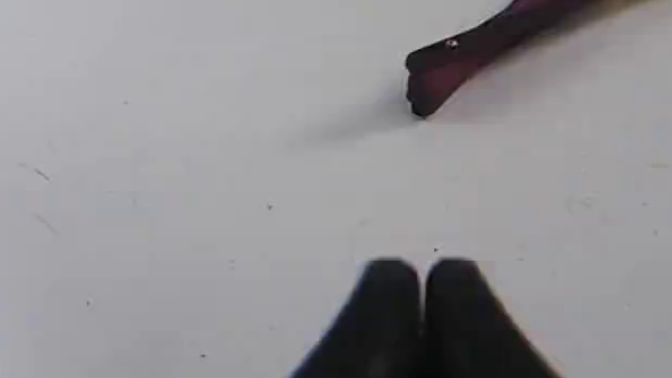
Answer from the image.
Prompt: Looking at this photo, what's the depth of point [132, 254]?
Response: Roughly 40 centimeters

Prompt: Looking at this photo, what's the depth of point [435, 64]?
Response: Roughly 46 centimeters

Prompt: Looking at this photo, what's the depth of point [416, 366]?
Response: Roughly 10 centimeters

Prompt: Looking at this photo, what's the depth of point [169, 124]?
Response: Roughly 46 centimeters

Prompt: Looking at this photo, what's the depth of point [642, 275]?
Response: Roughly 37 centimeters

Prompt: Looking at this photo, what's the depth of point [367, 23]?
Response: Roughly 52 centimeters

